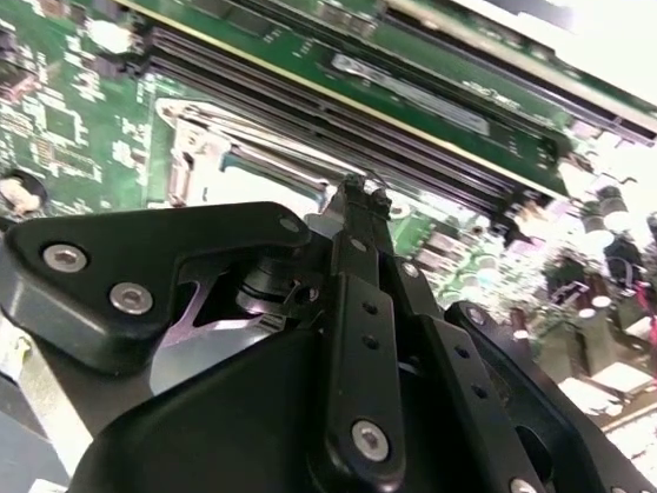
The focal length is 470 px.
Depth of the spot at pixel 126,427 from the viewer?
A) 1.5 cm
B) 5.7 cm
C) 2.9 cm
B)
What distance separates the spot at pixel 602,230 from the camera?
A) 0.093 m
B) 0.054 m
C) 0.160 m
C)
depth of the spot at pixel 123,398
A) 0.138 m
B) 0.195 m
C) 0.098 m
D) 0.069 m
D)
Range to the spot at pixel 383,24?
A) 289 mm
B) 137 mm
B)
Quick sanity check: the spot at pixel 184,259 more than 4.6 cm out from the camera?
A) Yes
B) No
A)
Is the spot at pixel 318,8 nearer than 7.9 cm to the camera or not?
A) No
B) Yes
A)
